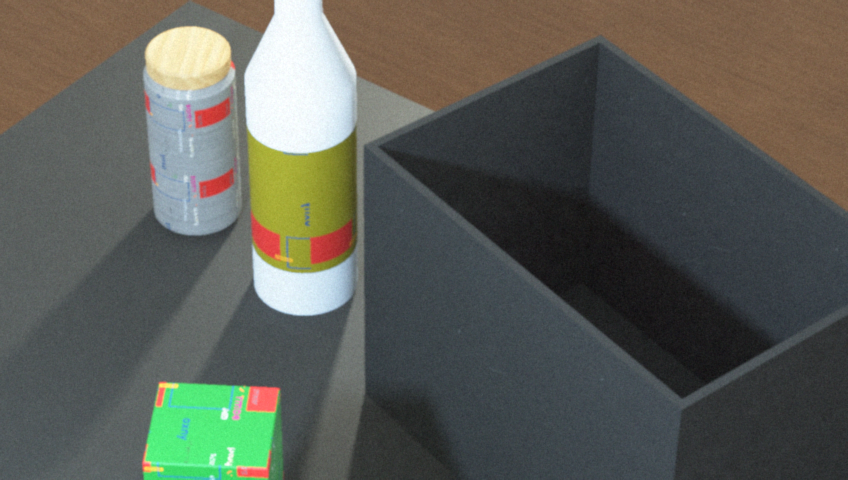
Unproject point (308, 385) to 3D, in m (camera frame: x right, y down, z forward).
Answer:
(-0.081, 0.102, 1.677)

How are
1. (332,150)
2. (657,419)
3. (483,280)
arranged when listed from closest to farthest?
(657,419) → (483,280) → (332,150)

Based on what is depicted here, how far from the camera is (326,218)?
167.8cm

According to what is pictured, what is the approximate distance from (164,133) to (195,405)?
421 millimetres

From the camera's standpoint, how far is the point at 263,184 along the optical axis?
166.7cm

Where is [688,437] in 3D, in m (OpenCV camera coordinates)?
(0.151, 0.113, 1.372)

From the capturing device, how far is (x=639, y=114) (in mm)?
1613

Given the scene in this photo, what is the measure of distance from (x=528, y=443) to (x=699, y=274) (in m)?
0.201

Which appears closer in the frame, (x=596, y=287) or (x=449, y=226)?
(x=449, y=226)

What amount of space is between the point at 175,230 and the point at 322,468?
264 millimetres

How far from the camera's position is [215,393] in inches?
53.54

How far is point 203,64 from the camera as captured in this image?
1.706 metres

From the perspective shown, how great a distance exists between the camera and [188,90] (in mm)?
1706

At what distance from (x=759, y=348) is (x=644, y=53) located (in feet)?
5.575

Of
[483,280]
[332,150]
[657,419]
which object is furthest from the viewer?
[332,150]

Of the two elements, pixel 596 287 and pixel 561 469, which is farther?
pixel 596 287

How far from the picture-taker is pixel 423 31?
330.8cm

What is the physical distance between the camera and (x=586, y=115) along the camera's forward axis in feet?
5.418

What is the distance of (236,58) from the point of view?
6.456ft

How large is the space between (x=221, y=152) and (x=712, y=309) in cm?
37.9

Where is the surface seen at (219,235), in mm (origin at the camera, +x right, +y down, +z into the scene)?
(-153, -3, 1798)

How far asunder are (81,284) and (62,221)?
74mm

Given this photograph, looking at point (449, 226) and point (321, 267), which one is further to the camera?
point (321, 267)
